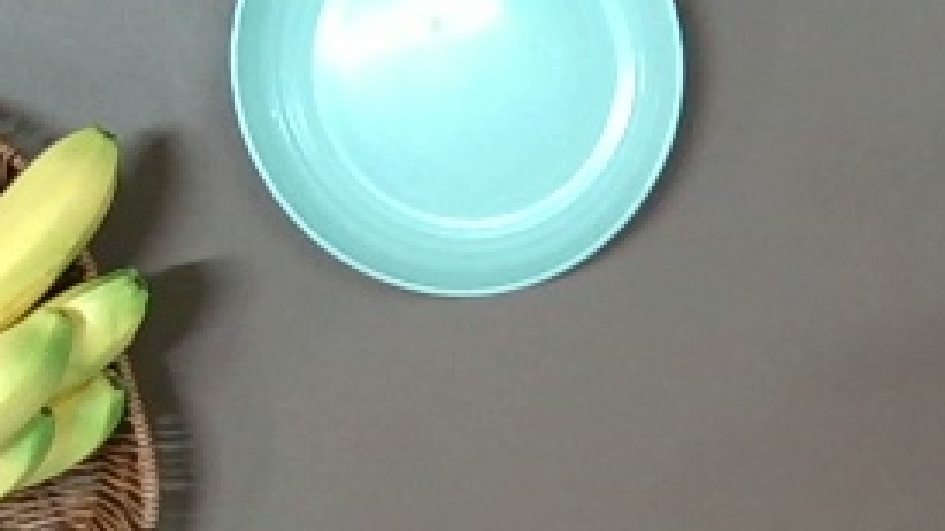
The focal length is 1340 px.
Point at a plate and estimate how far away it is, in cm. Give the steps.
Position in the image: (453, 46)
Endpoints: (232, 65), (681, 65)
Size in the image = 681 - 232 = 449 px
Actual size ≈ 19.7 cm
Depth = focal length · actual size / size in the image = 1340 · 19.7 / 449 = 58.8 cm
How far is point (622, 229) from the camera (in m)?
0.619
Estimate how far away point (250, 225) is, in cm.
62.5
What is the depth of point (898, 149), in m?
0.607
